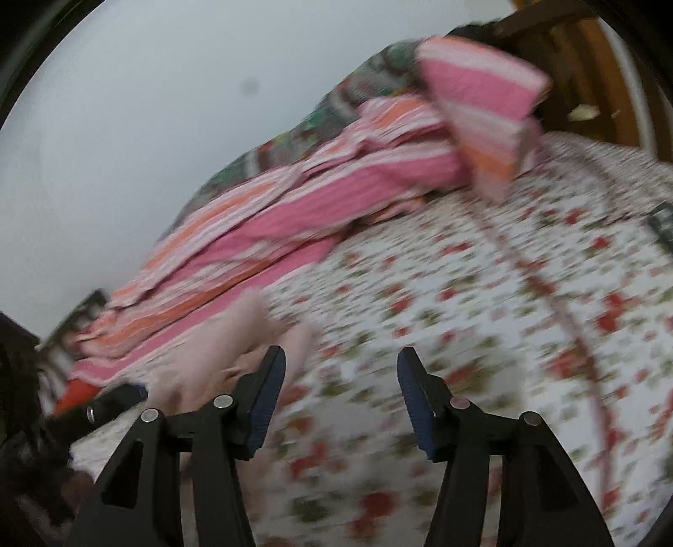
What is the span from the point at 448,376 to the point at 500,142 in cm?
29.0

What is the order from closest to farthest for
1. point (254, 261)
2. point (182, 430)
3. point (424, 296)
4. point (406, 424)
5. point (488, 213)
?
point (182, 430)
point (406, 424)
point (424, 296)
point (488, 213)
point (254, 261)

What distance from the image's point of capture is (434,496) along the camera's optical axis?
0.299ft

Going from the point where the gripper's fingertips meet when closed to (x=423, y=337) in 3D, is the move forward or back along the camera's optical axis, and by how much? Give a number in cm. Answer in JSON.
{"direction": "forward", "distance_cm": 5.8}

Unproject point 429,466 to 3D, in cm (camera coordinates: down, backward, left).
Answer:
(9.2, -10.5, -4.5)

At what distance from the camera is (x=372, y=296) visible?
11.08 inches

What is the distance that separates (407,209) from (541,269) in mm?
313

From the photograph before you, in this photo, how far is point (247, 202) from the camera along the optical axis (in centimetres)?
48.7

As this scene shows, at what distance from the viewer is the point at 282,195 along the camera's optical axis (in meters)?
0.476

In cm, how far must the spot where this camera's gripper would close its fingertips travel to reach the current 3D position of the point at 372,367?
6.5

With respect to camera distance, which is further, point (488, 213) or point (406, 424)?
point (488, 213)

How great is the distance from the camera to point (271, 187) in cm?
48.1

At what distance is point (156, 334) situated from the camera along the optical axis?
63.1 centimetres

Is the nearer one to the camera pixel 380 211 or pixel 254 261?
pixel 380 211

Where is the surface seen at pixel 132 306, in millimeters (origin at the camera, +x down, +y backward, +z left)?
(61, -597, 635)

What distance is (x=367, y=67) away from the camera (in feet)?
1.311

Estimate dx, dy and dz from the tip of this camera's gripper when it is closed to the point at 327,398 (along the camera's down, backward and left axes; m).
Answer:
(0.046, -0.052, 0.011)

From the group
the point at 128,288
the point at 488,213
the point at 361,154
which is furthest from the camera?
the point at 128,288

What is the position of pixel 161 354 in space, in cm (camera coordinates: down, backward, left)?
(17.1, -52.7, 45.8)

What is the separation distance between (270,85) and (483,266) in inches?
28.26

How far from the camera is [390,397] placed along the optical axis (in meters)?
0.154

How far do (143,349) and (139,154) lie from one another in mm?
677

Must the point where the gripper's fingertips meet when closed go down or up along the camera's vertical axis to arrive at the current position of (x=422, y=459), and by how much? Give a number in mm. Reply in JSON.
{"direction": "down", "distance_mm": 54}

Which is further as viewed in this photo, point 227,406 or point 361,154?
point 361,154

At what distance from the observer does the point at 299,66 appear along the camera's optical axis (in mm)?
518

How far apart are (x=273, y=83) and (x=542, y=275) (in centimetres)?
76.2

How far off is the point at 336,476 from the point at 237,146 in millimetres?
790
